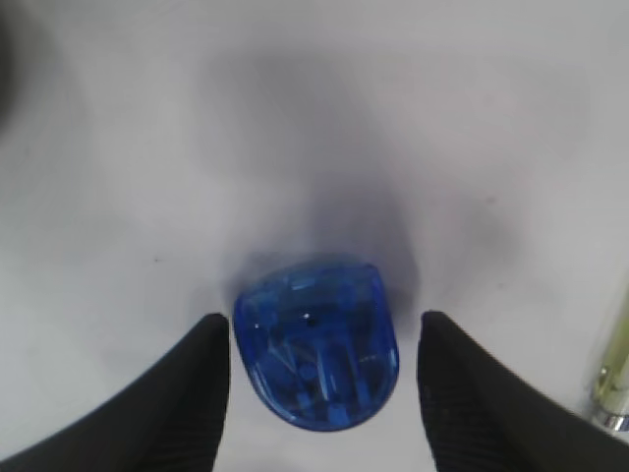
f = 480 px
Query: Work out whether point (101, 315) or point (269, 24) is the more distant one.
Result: Point (101, 315)
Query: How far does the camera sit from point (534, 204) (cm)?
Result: About 11.7 centimeters
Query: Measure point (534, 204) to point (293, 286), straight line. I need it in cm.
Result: About 6.1 centimeters
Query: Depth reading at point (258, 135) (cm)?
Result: About 10.9 centimeters
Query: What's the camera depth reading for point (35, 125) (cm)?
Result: About 10.7 centimeters
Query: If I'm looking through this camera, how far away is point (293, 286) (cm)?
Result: About 11.1 centimeters
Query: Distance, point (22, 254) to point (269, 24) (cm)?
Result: About 8.1 centimeters
